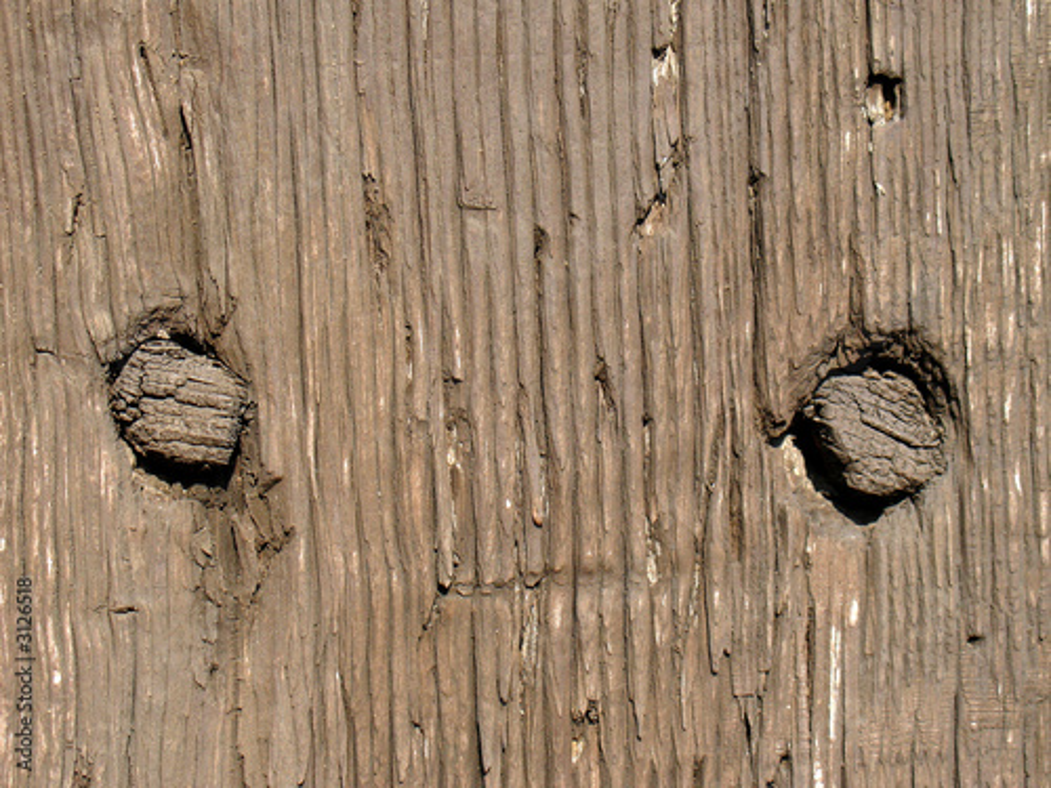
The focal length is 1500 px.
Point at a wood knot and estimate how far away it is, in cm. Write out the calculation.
Pixel: (873, 436)
Edge pixels: (814, 391), (932, 478)
Size in pixels = √((932 − 814)² + (478 − 391)²) = 147 px
Real size ≈ 2.6 cm
Distance from the camera = focal length × real size / size in pixels = 1500 × 2.6 / 147 = 26.5 cm
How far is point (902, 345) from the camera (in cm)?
27.0
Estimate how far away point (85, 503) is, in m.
0.26
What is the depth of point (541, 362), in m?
0.26
